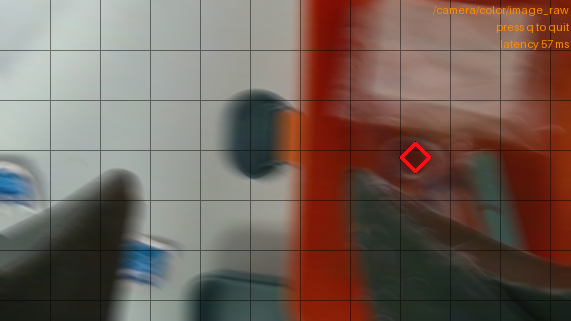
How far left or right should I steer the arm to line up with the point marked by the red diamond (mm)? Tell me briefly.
121 millimeters right, more or less.
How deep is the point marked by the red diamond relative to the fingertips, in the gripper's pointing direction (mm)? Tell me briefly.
Around 112 millimeters forward.
